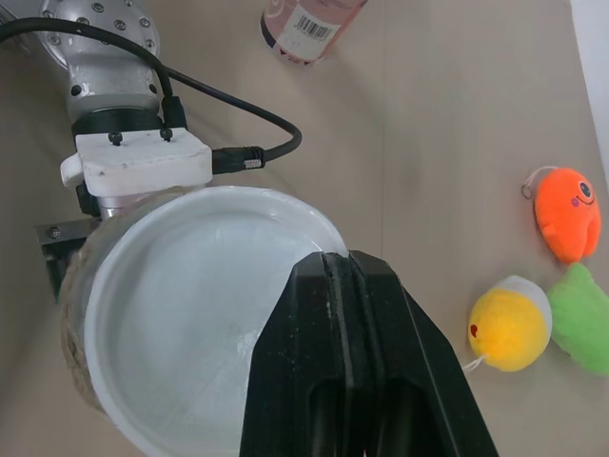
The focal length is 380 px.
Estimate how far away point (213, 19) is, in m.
0.29
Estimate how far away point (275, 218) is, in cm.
10.4
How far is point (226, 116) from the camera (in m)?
0.27
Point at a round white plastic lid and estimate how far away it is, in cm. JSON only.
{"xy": [188, 286], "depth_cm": 10.0}
